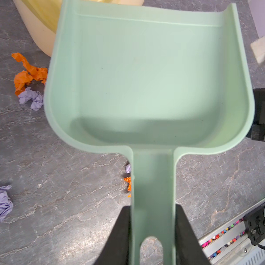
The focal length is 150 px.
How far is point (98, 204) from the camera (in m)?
0.269
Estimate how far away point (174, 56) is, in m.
0.132
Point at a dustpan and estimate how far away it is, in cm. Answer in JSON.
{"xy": [149, 80], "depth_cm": 12.8}
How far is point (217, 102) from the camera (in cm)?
12.9
